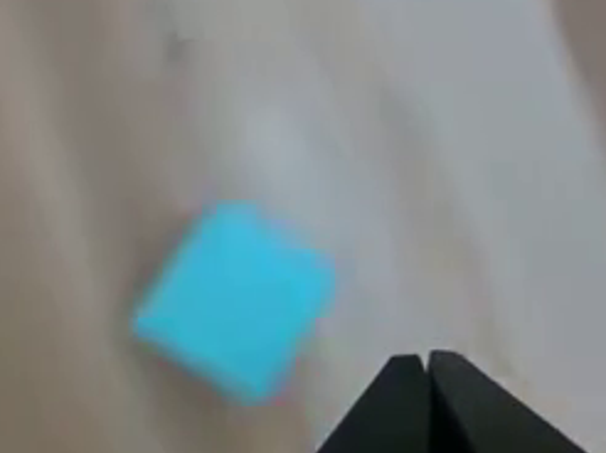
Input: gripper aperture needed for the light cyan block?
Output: 3.3 cm
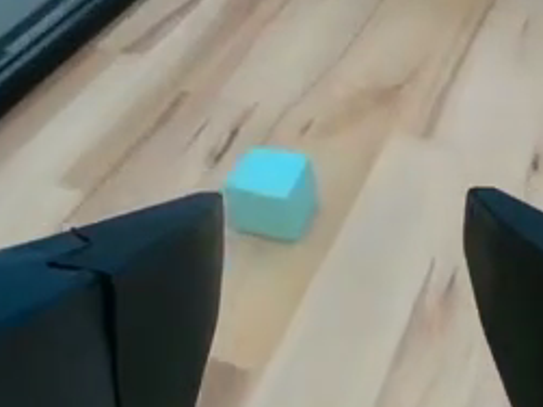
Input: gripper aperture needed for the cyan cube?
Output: 4.4 cm
